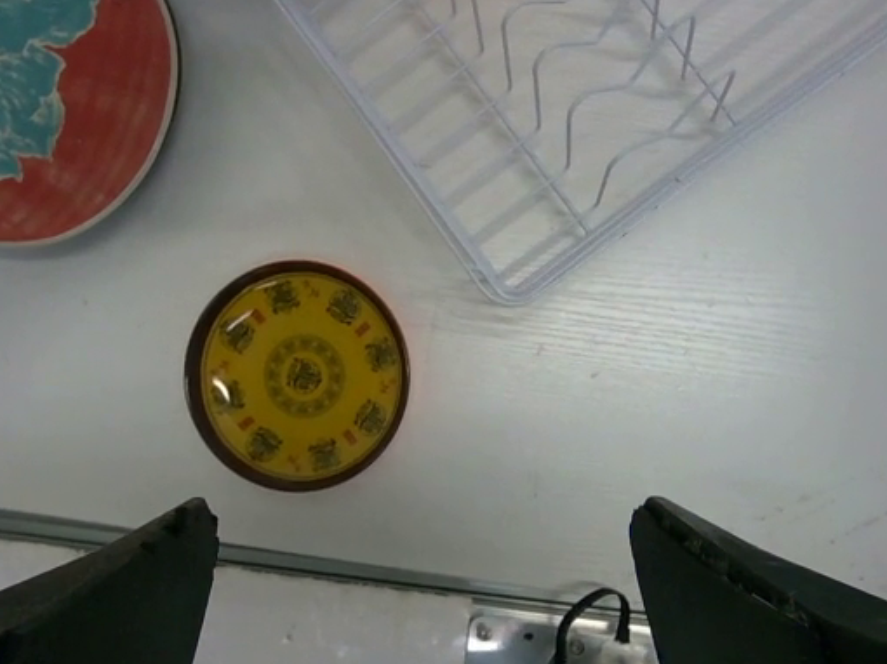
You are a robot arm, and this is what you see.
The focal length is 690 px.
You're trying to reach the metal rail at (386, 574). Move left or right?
Left.
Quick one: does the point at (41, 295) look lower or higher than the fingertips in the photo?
The point at (41, 295) is higher in the photo.
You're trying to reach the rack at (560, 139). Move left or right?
Right.
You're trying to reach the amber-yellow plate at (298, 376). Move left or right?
Left.
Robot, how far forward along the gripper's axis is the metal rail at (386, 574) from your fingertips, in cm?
Roughly 14 cm.
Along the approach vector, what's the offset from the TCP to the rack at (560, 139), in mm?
Estimated 340 mm.
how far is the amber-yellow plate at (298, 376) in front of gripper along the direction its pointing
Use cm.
Around 24 cm to go.
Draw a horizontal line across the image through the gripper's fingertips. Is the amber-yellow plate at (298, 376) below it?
No.
